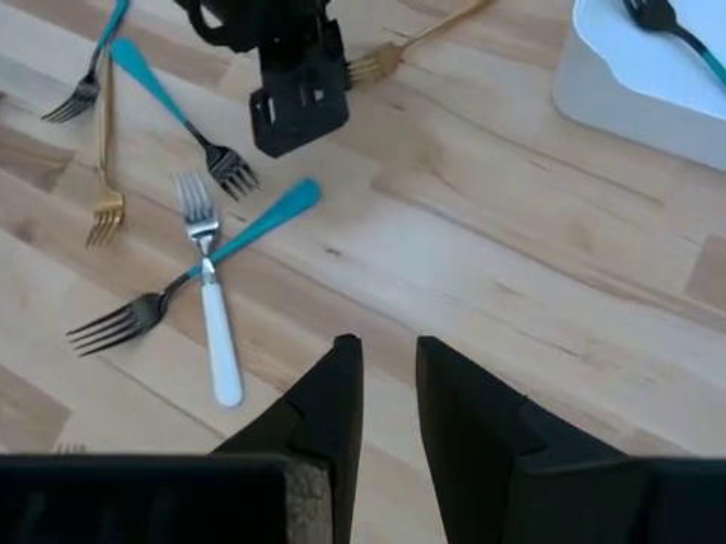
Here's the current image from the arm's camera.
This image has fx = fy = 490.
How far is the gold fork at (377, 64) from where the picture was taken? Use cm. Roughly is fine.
37 centimetres.
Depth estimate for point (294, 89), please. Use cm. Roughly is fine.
27 centimetres.
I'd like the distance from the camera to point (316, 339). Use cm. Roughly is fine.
34 centimetres.
